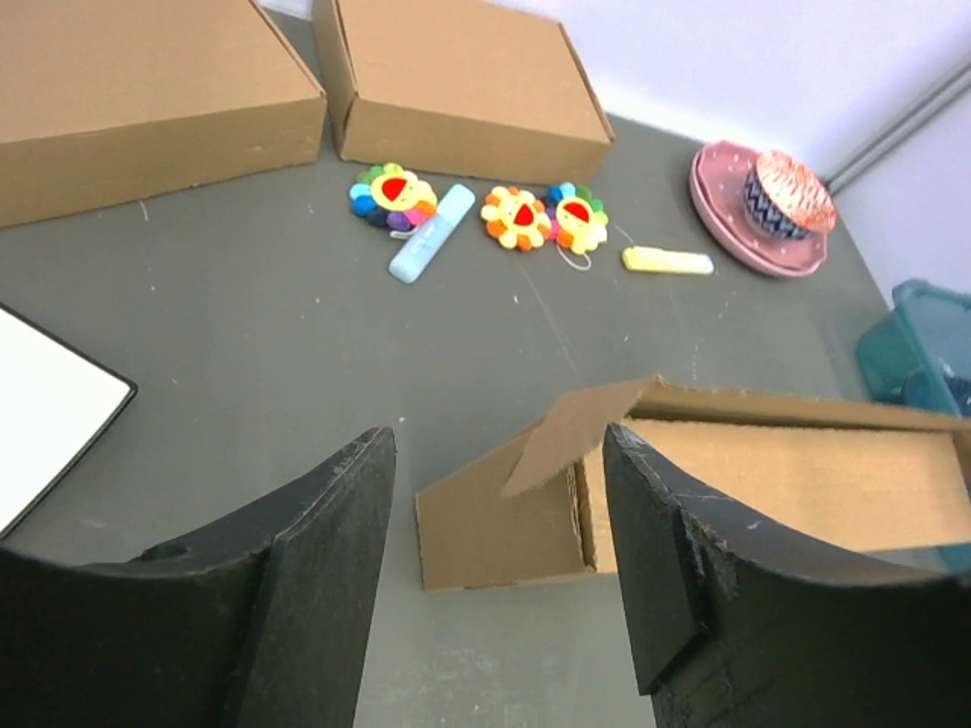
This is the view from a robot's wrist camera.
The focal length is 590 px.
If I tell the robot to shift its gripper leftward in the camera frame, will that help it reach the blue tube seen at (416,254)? yes
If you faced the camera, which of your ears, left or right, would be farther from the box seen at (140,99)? left
